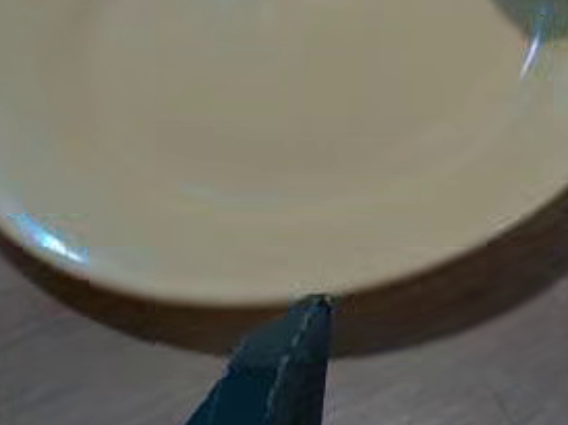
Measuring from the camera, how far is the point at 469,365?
0.663ft

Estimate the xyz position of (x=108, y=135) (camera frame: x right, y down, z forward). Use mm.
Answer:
(-50, -22, 260)

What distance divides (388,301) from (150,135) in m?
0.090

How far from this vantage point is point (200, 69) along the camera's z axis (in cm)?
27.5

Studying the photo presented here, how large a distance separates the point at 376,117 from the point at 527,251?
0.061 meters

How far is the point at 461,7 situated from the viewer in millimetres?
271

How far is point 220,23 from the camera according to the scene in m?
0.287

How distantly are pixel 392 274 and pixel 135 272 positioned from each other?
0.207 ft

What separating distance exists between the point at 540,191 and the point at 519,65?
0.181ft

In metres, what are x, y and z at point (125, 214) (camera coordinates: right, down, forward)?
(-0.041, 0.001, 0.235)

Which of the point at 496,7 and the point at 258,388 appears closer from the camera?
the point at 258,388

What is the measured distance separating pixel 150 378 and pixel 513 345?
89 mm

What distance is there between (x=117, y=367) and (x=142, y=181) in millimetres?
55

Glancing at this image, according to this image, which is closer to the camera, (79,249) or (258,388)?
(258,388)

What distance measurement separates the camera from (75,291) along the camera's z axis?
232mm

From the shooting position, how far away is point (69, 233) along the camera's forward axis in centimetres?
22.7

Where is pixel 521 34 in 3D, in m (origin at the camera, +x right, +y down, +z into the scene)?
(0.073, -0.055, 0.255)

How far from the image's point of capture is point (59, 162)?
0.815 ft

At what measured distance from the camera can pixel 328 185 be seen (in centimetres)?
23.6

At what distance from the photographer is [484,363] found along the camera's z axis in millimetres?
202
